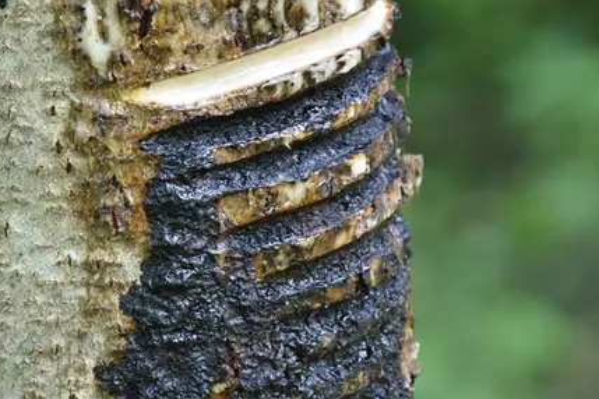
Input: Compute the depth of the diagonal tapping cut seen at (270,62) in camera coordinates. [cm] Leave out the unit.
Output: 39.6
